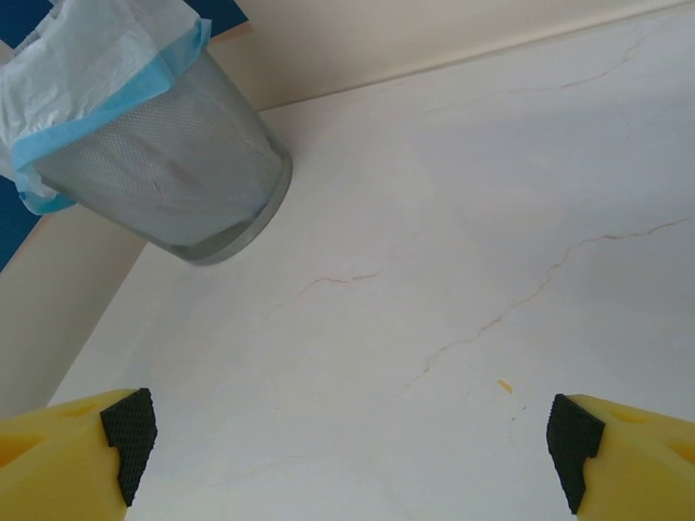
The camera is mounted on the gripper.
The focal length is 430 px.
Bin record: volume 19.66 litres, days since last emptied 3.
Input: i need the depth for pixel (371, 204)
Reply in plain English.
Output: Maybe 45.0 centimeters.
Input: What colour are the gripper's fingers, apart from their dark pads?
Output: The gripper's fingers are yellow.
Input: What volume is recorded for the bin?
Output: The bin's recorded volume is 19.66 litres.
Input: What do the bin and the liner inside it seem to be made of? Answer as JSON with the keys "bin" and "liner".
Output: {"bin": "metal mesh", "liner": "thin plastic"}
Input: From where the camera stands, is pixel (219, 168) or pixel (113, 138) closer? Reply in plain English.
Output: The nearer one is pixel (113, 138).
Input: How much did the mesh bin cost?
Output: Can't tell from the photo.
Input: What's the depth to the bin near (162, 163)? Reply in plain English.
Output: Estimated at 43.0 centimeters.
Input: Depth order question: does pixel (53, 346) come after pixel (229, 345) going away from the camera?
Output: yes
